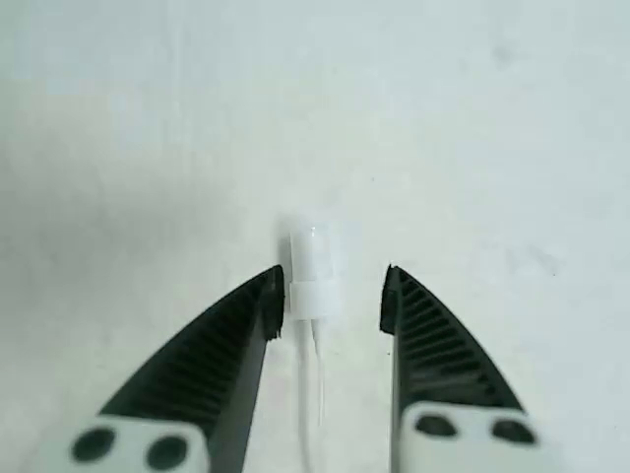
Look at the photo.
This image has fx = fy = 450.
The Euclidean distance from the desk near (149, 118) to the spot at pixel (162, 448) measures 186 millimetres.
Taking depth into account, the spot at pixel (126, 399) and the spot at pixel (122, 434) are 11 millimetres apart.
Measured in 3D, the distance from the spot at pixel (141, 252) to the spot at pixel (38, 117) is 81 millimetres.
